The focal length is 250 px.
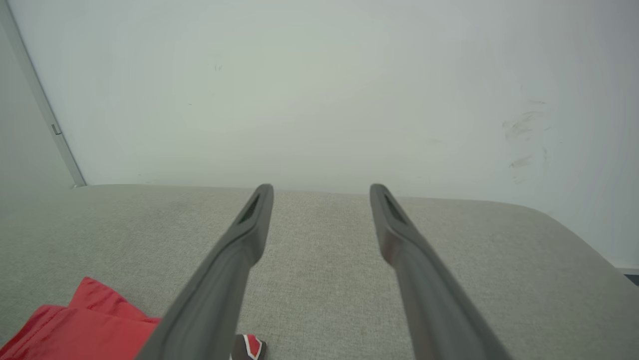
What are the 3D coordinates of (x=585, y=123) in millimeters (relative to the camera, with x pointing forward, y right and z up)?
(520, 609, 123)

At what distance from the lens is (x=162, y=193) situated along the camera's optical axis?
0.532m

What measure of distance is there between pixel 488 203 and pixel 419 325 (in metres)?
0.526

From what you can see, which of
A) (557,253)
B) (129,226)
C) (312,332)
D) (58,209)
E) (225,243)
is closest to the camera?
(225,243)

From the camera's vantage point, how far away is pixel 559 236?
37.1 cm

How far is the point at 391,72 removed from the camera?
0.553m

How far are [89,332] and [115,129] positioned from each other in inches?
30.15

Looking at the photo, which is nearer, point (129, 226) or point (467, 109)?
point (129, 226)

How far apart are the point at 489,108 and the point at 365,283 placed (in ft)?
1.685

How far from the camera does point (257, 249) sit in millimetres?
84

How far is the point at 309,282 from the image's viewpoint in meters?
0.284

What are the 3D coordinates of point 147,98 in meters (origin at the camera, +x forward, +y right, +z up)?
(0.695, -0.494, 0.231)

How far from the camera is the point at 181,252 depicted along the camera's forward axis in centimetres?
33.7

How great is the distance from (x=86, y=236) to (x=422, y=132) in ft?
2.286

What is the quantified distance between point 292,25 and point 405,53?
26.2cm

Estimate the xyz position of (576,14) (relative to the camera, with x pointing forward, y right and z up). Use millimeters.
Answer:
(449, 523, 329)

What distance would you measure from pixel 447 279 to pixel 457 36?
60.6 centimetres

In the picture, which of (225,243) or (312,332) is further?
(312,332)

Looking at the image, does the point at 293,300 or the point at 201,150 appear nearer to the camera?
the point at 293,300

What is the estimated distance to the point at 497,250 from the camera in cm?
33.0

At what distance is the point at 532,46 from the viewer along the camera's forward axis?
485 millimetres

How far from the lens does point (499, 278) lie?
11.28 inches

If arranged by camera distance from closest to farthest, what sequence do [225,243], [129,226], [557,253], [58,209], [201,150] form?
[225,243], [557,253], [129,226], [58,209], [201,150]
